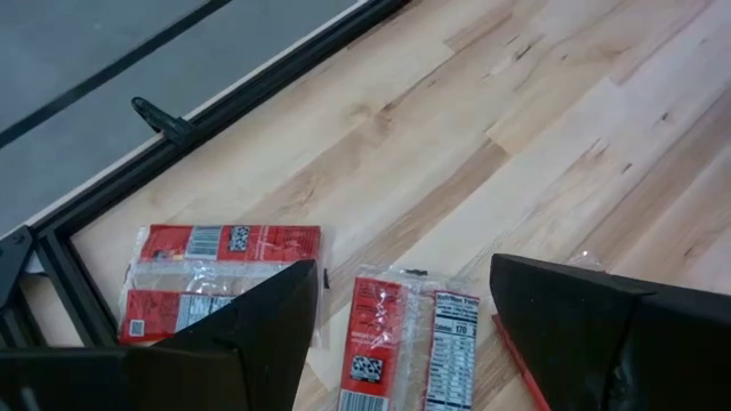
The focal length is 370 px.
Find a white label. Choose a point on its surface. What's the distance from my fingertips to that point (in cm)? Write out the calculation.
Where the fingertips would meet: at (402, 273), depth: about 11.0 cm
White label: at (455, 312), depth: about 29.2 cm
Ahead = object depth - fingertip depth = 29.2 - 11.0 = 18.2 cm
Right of the fingertips: about 5.9 cm
Down from the fingertips: about 6.3 cm
Distance = sqrt(ahead^2 + right^2 + down^2) = sqrt(18.2^2 + 5.9^2 + 6.3^2) = 20.1 cm
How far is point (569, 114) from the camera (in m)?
0.375
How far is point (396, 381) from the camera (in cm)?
27.2
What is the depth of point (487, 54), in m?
0.409
